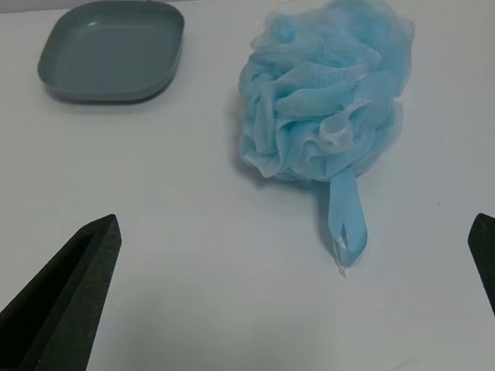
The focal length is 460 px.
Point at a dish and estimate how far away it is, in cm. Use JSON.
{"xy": [112, 50], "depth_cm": 45.5}
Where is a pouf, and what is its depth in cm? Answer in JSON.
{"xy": [320, 92], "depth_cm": 29.4}
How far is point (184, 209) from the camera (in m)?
0.36
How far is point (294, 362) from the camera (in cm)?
30.1
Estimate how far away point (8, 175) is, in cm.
38.8
